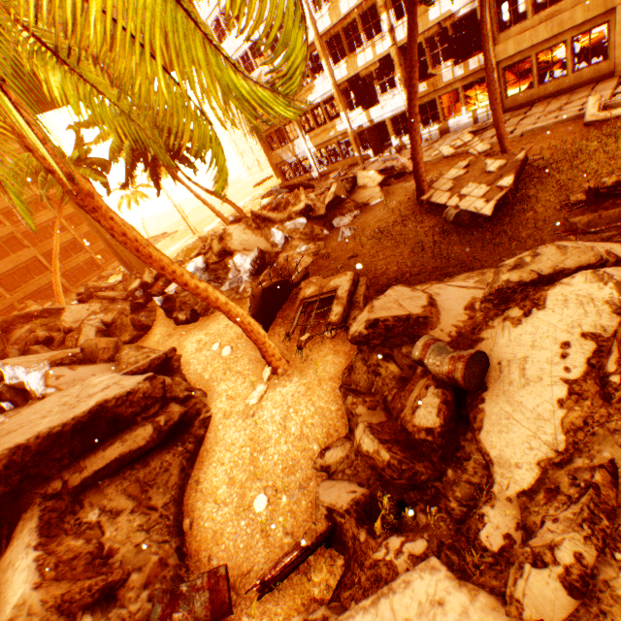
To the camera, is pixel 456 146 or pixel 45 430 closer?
pixel 45 430

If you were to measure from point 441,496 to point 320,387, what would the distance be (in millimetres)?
3025

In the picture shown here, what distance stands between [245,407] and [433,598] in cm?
473

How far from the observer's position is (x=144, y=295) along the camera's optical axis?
14.9 metres

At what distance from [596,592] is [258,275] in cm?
1190

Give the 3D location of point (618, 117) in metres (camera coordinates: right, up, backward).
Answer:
(10.83, 6.77, -10.91)

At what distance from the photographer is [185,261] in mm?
18562

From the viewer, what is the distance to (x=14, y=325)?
19375mm

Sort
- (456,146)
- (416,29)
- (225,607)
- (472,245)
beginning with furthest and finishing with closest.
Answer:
(456,146) > (416,29) > (472,245) > (225,607)

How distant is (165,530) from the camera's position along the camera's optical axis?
483 cm

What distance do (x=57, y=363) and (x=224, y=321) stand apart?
541 centimetres

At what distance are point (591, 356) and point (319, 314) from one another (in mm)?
5963

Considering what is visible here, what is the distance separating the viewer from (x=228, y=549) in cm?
473

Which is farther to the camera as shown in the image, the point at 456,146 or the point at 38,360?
the point at 456,146

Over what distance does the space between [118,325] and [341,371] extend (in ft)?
38.9

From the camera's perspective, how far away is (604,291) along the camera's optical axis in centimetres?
332

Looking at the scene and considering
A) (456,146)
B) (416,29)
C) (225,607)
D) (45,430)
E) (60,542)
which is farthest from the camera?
(456,146)

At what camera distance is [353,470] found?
4.72 meters

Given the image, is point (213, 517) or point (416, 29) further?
point (416, 29)

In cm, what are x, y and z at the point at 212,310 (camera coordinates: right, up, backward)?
(-378, 2, -1191)

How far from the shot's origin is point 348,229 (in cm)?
1247

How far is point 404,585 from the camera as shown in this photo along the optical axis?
2889 millimetres

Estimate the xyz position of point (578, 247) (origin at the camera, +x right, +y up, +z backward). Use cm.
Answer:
(356, 83, -412)
